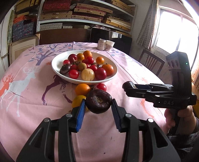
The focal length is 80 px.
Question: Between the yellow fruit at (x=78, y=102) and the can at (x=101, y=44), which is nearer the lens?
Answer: yellow fruit

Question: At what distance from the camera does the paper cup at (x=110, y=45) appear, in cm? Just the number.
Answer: 56.4

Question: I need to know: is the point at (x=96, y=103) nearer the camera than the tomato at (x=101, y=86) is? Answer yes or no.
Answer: Yes

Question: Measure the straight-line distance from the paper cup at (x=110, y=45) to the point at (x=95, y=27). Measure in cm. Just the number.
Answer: 91.9

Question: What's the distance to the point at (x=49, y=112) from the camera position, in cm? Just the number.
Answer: 13.4

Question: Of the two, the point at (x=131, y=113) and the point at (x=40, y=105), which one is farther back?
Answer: point at (x=131, y=113)

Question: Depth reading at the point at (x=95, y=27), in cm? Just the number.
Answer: 115.0

